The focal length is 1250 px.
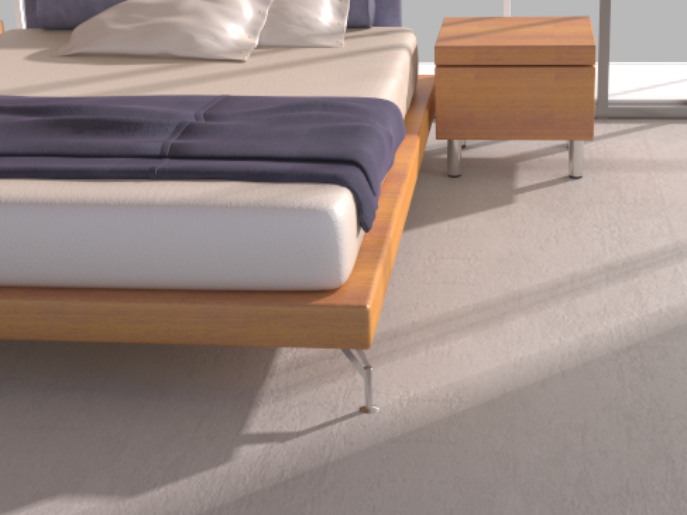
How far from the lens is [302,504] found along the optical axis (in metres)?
2.99

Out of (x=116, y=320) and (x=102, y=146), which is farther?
(x=102, y=146)

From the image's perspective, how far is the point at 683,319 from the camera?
3.81m

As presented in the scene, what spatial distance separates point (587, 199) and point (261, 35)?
4.72 feet

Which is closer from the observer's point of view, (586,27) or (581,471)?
(581,471)

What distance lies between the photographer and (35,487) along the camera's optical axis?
3103mm

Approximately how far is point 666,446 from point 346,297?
90cm

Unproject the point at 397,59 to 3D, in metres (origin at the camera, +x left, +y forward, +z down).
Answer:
(-0.20, 4.67, -0.74)

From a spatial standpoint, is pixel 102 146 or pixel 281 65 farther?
pixel 281 65

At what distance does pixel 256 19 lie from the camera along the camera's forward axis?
195 inches

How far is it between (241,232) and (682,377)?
4.21ft

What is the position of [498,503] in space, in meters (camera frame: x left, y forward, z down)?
(-0.36, 2.95, 0.57)

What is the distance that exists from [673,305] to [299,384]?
4.03ft

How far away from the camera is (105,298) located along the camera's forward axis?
3375 millimetres

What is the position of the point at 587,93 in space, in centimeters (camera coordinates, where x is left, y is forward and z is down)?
(-96, 485, -64)

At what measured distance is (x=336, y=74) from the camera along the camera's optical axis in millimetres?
4498

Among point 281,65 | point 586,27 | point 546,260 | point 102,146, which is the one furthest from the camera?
point 586,27

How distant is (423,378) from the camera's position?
139 inches

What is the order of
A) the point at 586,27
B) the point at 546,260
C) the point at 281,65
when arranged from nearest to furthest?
1. the point at 546,260
2. the point at 281,65
3. the point at 586,27

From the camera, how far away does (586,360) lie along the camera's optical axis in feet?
11.8

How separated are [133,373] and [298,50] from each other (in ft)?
5.69

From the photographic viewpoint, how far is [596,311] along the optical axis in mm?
3893

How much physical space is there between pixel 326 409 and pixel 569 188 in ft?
6.37
